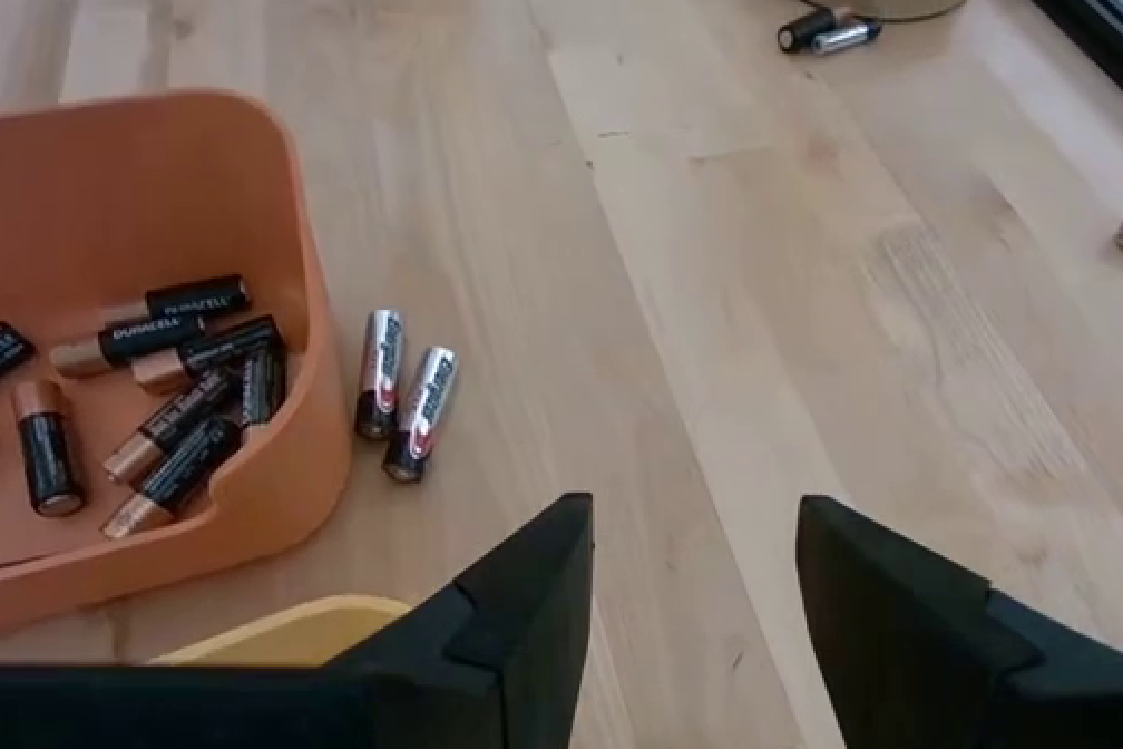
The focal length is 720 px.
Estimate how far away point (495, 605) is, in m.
0.069
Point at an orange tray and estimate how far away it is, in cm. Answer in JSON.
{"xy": [105, 201], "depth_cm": 24.5}
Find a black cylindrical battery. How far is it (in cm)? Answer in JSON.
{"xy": [41, 409], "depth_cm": 24.1}
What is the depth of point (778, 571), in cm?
23.7
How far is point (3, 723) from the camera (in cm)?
3.5
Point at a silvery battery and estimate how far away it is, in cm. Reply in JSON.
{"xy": [384, 346], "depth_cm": 26.3}
